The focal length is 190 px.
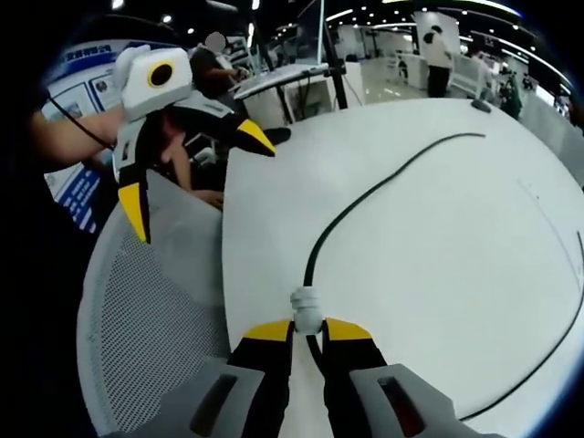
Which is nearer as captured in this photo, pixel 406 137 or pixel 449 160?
pixel 449 160

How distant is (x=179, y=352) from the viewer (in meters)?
0.158

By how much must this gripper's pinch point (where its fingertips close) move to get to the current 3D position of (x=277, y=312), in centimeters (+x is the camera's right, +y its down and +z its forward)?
(-2.9, 3.4, 7.2)

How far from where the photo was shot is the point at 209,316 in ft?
0.717

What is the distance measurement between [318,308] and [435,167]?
31.5 cm

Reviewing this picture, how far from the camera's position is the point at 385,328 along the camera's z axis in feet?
0.522

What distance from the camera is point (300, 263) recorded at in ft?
0.754

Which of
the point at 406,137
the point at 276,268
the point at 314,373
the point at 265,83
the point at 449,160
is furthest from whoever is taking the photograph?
the point at 265,83

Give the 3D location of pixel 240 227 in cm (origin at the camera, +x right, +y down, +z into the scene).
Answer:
(-9.4, 0.2, 29.3)

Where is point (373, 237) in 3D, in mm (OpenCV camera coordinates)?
(89, 14, 225)

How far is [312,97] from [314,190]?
83.93 inches

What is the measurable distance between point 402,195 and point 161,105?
1.058 feet

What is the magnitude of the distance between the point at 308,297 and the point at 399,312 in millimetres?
112

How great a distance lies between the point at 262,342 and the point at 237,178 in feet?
1.205

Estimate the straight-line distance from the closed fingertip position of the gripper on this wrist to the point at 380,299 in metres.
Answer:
0.096

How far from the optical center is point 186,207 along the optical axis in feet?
0.911

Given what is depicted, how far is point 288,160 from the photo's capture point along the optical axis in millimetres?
378

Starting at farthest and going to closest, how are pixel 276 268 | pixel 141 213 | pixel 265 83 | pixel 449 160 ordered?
1. pixel 265 83
2. pixel 449 160
3. pixel 276 268
4. pixel 141 213

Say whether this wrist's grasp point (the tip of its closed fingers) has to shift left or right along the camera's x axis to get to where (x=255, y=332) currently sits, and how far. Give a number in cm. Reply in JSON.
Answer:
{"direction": "left", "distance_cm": 2.6}

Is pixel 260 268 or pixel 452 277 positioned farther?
pixel 260 268

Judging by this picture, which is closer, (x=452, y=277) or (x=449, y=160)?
(x=452, y=277)

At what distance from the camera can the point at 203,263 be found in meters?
0.260

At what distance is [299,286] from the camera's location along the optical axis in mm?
212

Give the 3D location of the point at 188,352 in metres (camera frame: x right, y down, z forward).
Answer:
(-0.135, 0.152, 0.166)

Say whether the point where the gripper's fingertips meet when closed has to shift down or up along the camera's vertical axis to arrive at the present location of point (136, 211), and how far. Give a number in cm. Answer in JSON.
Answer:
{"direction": "up", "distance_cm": 7.4}

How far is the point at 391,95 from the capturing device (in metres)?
2.464

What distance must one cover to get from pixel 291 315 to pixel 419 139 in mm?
412
